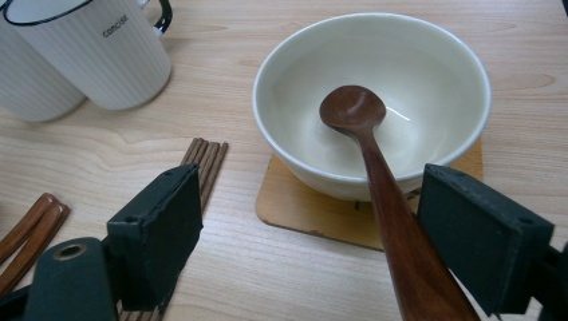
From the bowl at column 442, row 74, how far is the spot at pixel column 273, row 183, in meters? 0.127 m.
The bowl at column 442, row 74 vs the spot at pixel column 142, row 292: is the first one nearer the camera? No.
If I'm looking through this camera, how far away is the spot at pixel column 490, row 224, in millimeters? 65 mm.
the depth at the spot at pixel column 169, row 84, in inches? 11.3 in.
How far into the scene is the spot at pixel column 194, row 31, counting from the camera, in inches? 12.9 in.
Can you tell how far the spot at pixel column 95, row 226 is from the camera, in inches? 8.6 in.
